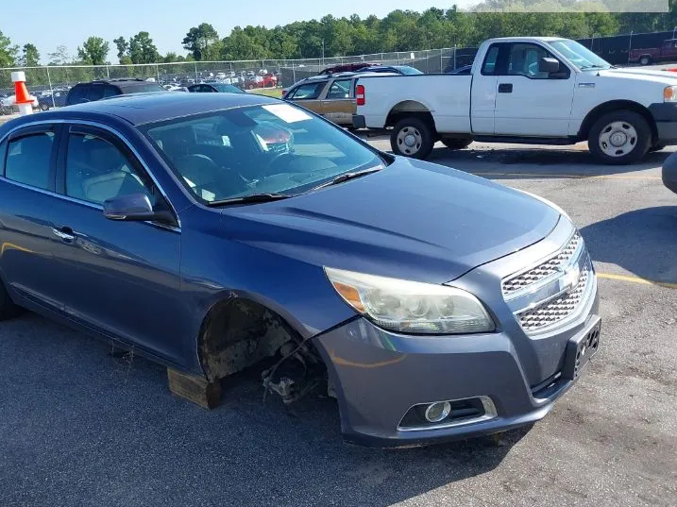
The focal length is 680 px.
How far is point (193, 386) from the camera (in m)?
3.804
